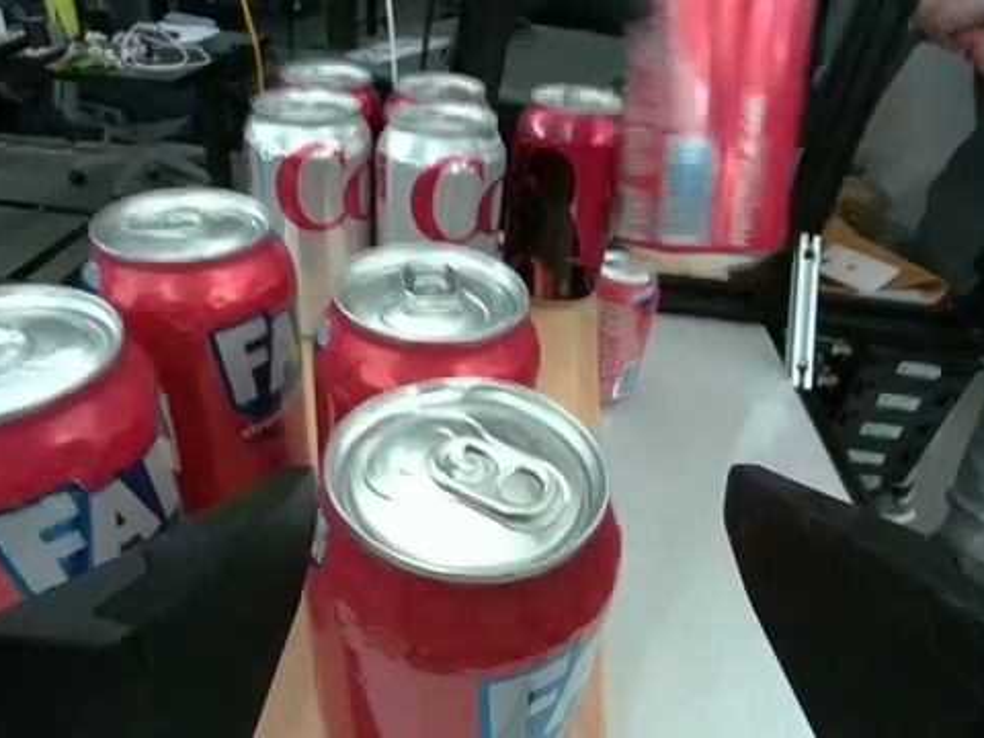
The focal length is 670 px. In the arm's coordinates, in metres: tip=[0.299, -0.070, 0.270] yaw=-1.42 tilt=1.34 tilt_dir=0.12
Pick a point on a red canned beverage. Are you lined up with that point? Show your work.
Red canned beverage: pixel (5, 462)
Spot straight below the gripper: (507, 535)
Offset right in the image ≈ -0.099 m
Offset up in the image ≈ 0.020 m
Image right, in the arm's axes = (cos(yaw), sin(yaw)) = (cos(-1.42), sin(-1.42)) = (0.150, -0.989)
Image up, in the arm's axes = (-sin(yaw), cos(yaw)) = (0.989, 0.150)
Move = offset right · image right + offset up · image up = -0.099 · (0.150, -0.989) + 0.020 · (0.989, 0.150) = (0.005, 0.101) m
Target = tip + move = (0.299, -0.070) + (0.005, 0.101) = (0.304, 0.031) m
Distance to move = √(0.005² + 0.101²) = 0.101 m
Lined up (within 0.02 m)? 0.101 ≥ 0.02, so no
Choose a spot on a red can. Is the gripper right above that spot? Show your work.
Red can: pixel (568, 126)
Spot straight below the gripper: (507, 535)
Offset right in the image ≈ 0.053 m
Offset up in the image ≈ 0.298 m
Image right, in the arm's axes = (cos(yaw), sin(yaw)) = (cos(-1.42), sin(-1.42)) = (0.150, -0.989)
Image up, in the arm's axes = (-sin(yaw), cos(yaw)) = (0.989, 0.150)
Move = offset right · image right + offset up · image up = 0.053 · (0.150, -0.989) + 0.298 · (0.989, 0.150) = (0.303, -0.008) m
Target = tip + move = (0.299, -0.070) + (0.303, -0.008) = (0.602, -0.078) m
Distance to move = √(0.303² + (-0.008)²) = 0.303 m
Lined up (within 0.02 m)? 0.303 ≥ 0.02, so no
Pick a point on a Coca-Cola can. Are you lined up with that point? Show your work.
Coca-Cola can: pixel (441, 154)
Spot straight below the gripper: (507, 535)
Offset right in the image ≈ -0.015 m
Offset up in the image ≈ 0.237 m
Image right, in the arm's axes = (cos(yaw), sin(yaw)) = (cos(-1.42), sin(-1.42)) = (0.150, -0.989)
Image up, in the arm's axes = (-sin(yaw), cos(yaw)) = (0.989, 0.150)
Move = offset right · image right + offset up · image up = -0.015 · (0.150, -0.989) + 0.237 · (0.989, 0.150) = (0.232, 0.050) m
Target = tip + move = (0.299, -0.070) + (0.232, 0.050) = (0.531, -0.020) m
Distance to move = √(0.232² + 0.050²) = 0.237 m
Lined up (within 0.02 m)? 0.237 ≥ 0.02, so no
